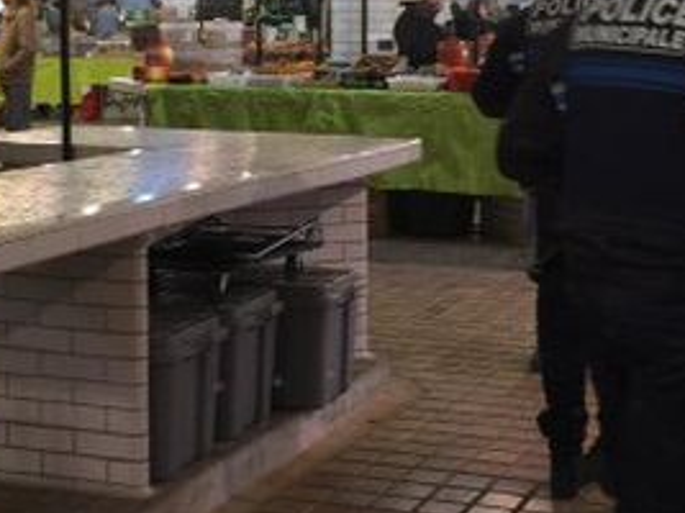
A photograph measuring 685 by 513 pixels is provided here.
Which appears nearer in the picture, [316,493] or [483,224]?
[316,493]

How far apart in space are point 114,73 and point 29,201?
1343 centimetres

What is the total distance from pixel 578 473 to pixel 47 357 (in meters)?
1.77

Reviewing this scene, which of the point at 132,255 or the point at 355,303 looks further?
the point at 355,303

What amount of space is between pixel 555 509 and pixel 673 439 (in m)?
1.97

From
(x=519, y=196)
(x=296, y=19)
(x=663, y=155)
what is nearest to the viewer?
(x=663, y=155)

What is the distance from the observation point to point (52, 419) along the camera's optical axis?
4765mm

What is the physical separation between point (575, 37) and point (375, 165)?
9.28ft

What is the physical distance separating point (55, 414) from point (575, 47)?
234cm

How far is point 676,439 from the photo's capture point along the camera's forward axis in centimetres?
303

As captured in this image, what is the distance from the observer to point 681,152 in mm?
2953

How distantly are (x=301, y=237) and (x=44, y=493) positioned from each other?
1.36 meters

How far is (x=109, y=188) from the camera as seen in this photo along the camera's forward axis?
4630 millimetres

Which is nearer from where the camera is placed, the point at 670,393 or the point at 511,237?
the point at 670,393

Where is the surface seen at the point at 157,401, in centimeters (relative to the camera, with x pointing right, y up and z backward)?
(-57, -45, -477)

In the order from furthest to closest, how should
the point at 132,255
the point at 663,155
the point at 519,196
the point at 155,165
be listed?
the point at 519,196
the point at 155,165
the point at 132,255
the point at 663,155

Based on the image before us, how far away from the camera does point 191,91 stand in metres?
10.5

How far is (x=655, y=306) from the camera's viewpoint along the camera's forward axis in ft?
9.83

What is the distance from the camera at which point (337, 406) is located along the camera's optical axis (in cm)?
585

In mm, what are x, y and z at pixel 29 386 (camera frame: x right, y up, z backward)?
(-975, -403, -4792)

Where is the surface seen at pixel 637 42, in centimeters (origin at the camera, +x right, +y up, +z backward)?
(58, 42, -297)

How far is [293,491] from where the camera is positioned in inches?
202

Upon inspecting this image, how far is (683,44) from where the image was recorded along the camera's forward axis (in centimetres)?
292
